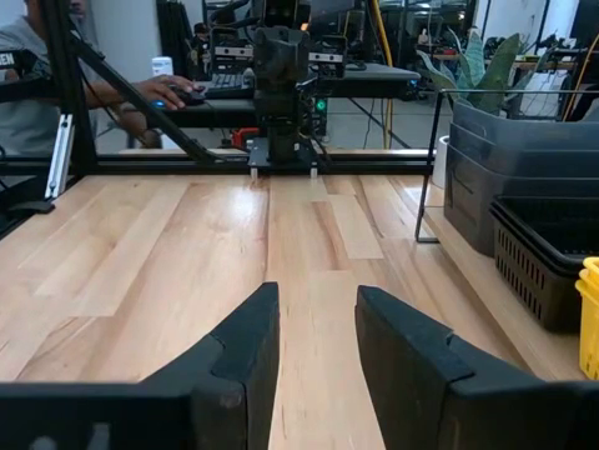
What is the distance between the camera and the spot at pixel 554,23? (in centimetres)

about 381 cm

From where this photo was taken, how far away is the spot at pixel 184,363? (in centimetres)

about 6 cm

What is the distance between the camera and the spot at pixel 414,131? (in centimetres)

about 363 cm

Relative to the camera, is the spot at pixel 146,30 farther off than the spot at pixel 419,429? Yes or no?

yes

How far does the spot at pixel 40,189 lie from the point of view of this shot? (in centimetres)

about 64 cm

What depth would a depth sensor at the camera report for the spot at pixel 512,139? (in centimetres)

about 33 cm

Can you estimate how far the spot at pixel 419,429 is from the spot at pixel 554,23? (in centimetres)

about 482 cm

